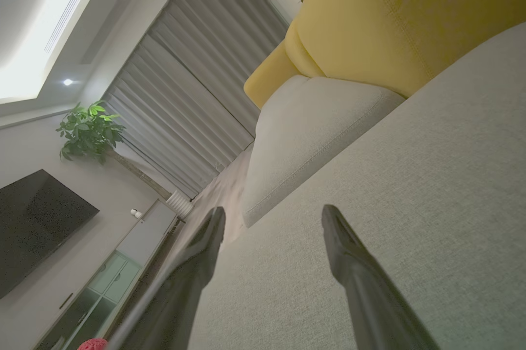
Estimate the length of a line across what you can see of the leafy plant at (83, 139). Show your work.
True size ≈ 79.4 cm
Edge pixels: (67, 159), (107, 112)
Size in the image = √((107 − 67)² + (159 − 112)²) = 62 px
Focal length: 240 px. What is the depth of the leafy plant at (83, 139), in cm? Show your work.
Distance = focal length × true size / size in the image = 240 × 79.4 / 62 = 307.4 cm
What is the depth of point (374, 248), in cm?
22.8
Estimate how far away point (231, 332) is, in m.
0.296
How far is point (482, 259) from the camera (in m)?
0.160
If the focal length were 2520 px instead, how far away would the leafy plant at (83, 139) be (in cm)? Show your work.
Distance = focal length × true size / size in the image = 2520 × 79.4 / 62 = 3227.2 cm
